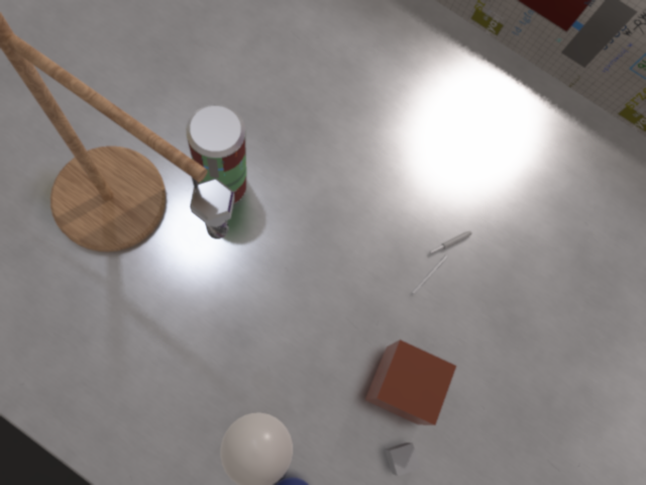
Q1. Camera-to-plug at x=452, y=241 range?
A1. approx. 25.7 inches

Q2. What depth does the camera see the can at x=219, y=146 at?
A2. approx. 20.4 inches

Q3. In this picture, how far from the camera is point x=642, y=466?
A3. approx. 24.1 inches

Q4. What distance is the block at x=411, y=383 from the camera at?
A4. approx. 21.7 inches

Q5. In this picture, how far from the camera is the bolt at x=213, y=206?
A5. approx. 14.1 inches

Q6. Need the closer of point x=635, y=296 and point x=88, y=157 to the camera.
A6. point x=88, y=157

